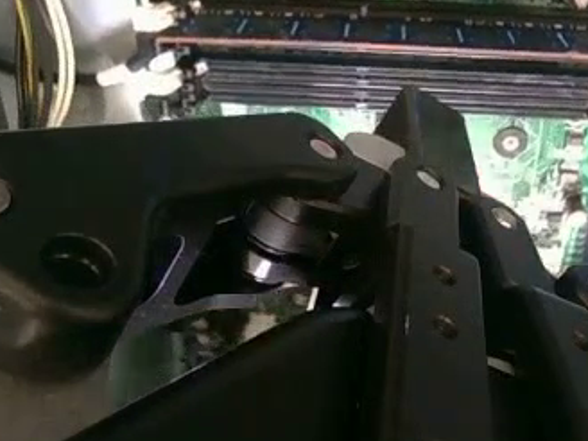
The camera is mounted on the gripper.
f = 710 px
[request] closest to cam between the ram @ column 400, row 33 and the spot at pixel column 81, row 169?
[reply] The spot at pixel column 81, row 169.
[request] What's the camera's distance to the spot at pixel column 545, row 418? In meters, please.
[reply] 0.080 metres.
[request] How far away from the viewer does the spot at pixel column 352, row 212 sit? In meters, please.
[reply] 0.110 metres.
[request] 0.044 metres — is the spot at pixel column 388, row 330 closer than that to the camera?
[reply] No.
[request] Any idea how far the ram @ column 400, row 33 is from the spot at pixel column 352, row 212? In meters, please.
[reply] 0.104 metres.
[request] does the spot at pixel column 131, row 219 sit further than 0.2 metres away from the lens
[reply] No.
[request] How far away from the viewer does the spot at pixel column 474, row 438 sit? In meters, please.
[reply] 0.069 metres.
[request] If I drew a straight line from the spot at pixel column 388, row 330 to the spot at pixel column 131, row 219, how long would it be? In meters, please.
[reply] 0.031 metres.
